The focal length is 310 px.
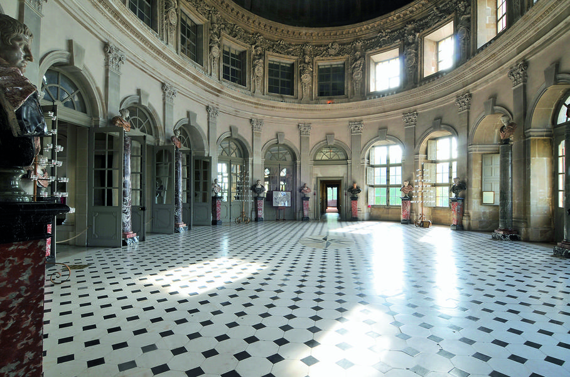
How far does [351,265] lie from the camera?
19.9 feet

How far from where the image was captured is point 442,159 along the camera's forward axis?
555 inches

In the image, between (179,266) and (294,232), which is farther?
(294,232)

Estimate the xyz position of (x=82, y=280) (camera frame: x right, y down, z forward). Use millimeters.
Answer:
(-3266, 1484, 4926)

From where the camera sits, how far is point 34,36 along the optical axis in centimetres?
551

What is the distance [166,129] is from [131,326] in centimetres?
843

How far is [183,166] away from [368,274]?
28.0 feet

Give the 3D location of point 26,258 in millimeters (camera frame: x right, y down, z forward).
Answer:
(-1666, 450, 1964)

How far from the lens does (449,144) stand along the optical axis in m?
13.8

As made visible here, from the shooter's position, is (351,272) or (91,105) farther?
(91,105)

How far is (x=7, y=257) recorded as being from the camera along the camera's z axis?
185cm

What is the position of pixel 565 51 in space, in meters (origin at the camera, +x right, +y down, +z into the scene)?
(7.00, -3.41, 7.62)

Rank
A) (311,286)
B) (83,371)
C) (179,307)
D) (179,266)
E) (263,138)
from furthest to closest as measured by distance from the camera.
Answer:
(263,138), (179,266), (311,286), (179,307), (83,371)

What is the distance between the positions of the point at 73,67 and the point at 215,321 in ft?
21.8

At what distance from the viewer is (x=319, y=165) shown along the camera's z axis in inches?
656

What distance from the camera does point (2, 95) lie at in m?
1.99

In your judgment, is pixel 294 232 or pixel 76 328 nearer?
pixel 76 328

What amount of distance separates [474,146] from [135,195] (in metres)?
12.3

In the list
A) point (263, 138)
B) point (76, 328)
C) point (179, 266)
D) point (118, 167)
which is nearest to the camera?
point (76, 328)

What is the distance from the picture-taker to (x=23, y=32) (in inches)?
103

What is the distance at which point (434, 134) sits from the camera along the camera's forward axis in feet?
45.8

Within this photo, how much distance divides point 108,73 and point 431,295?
28.5ft

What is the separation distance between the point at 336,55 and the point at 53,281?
15.8 meters
